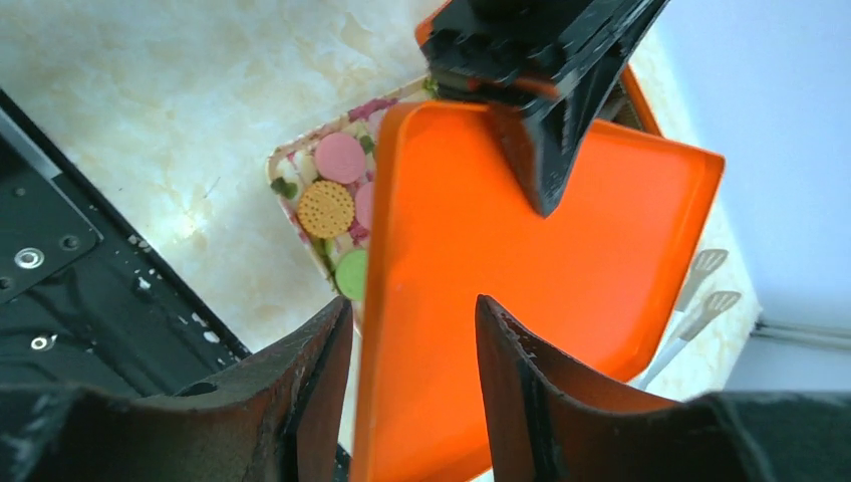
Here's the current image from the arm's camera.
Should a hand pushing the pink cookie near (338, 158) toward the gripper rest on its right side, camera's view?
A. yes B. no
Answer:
B
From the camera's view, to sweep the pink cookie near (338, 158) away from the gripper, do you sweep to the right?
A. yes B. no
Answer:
B
